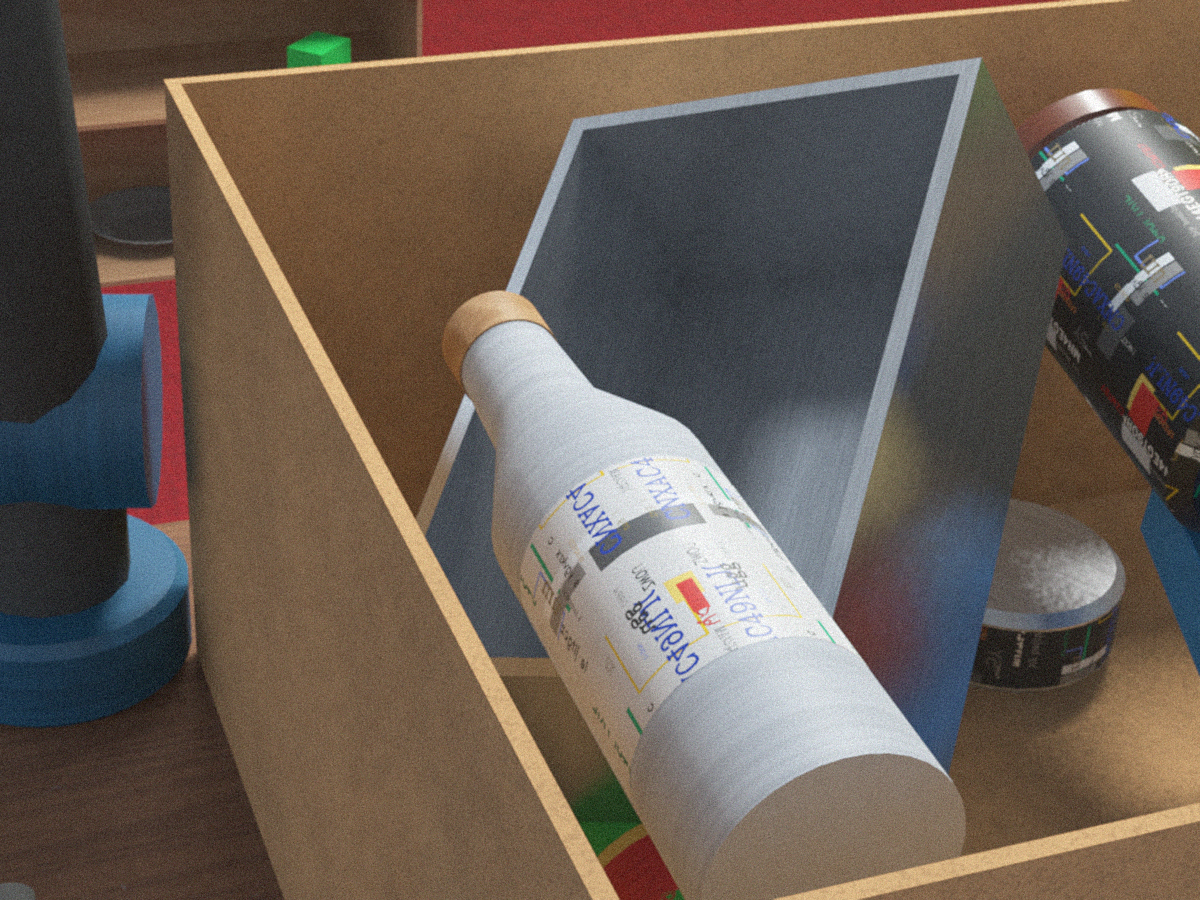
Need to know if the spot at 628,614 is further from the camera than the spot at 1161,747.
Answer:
No
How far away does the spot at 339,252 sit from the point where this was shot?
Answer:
73.3 centimetres
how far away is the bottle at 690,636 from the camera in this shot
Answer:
47.4 centimetres
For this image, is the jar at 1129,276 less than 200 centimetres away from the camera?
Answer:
Yes
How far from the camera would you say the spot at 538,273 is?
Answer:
67.2 centimetres
